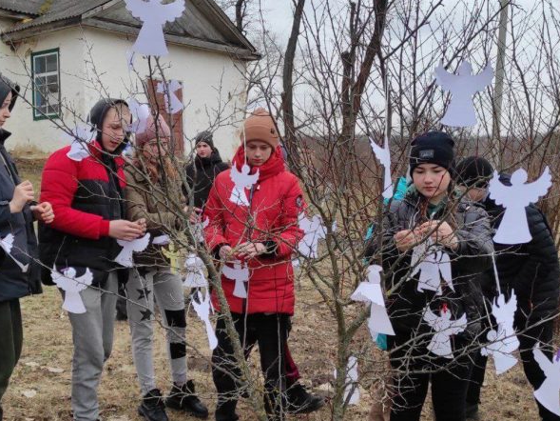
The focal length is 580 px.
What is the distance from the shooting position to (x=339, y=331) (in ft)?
6.04

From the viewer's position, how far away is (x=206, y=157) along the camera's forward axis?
5.25 metres

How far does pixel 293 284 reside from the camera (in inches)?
110

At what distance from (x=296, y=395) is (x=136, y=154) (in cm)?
187

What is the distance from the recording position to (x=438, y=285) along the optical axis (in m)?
2.01

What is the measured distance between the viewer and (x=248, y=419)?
3.41 meters

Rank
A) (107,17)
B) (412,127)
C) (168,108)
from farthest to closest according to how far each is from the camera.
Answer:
1. (107,17)
2. (168,108)
3. (412,127)

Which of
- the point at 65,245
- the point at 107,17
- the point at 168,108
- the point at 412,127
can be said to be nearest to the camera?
the point at 412,127

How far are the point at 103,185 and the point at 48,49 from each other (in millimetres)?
11759

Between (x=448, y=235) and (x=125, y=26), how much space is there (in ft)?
42.7

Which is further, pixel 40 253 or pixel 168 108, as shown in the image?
pixel 40 253

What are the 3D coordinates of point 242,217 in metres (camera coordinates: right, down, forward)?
(-0.18, 0.03, 2.76)

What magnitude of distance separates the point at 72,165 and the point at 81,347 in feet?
2.80

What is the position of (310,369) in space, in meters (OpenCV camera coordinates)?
(0.22, 1.16, 4.26)

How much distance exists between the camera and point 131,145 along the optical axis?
6.32ft

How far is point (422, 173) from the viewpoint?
7.37 ft

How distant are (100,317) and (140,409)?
2.62 feet

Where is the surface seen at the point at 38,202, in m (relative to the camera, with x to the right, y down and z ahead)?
(-1.12, -0.04, 2.66)

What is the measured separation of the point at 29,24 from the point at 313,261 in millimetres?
13423

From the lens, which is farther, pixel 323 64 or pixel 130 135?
pixel 130 135

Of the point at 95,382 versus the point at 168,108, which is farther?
the point at 95,382

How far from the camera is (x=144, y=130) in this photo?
2.25 metres

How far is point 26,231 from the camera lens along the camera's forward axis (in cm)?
255
